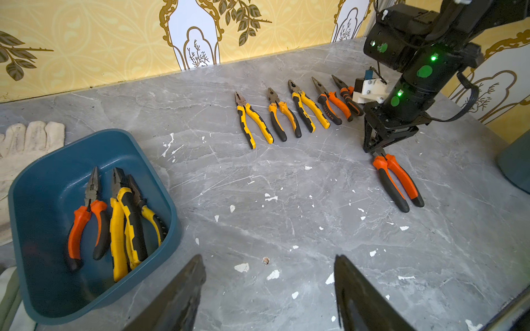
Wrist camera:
How far ahead of the fingertips is the small hand pliers at pixel (117, 229), measured along the gripper's pointing direction? Give it in centimeters.
Roughly 14.4 centimeters ahead of the tips.
how much do we shift the wrist sideways to center the fingers on the small hand pliers at pixel (117, 229)
Give it in centimeters.
About 22.7 centimeters to the left.
